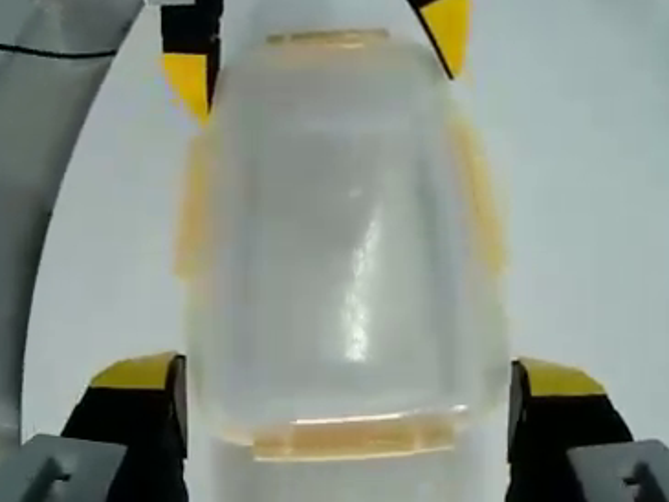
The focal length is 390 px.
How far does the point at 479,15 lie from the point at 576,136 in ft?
0.46

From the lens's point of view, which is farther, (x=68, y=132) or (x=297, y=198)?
(x=68, y=132)

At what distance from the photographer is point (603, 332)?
0.611 feet

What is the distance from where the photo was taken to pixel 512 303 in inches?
7.73

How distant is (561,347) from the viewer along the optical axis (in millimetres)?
186

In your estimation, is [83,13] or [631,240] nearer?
[631,240]

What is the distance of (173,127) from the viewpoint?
24.4 centimetres

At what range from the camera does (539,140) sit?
0.23 metres

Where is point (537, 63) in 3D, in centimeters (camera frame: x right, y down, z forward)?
(16.7, -14.7, 25.7)

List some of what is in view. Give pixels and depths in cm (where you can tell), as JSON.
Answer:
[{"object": "clear container", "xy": [334, 251]}, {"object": "white table", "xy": [638, 151], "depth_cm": 22.7}]

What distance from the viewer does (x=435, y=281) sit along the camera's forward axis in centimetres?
17.4

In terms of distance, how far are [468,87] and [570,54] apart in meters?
0.12

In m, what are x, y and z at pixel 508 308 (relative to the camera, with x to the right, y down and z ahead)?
(0.094, 0.034, 0.195)

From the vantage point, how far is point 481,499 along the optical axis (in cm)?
16.0

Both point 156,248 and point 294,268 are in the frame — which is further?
point 156,248

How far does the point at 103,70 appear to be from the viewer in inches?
11.32

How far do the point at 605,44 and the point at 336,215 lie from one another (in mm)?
329

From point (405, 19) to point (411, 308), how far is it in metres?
0.24
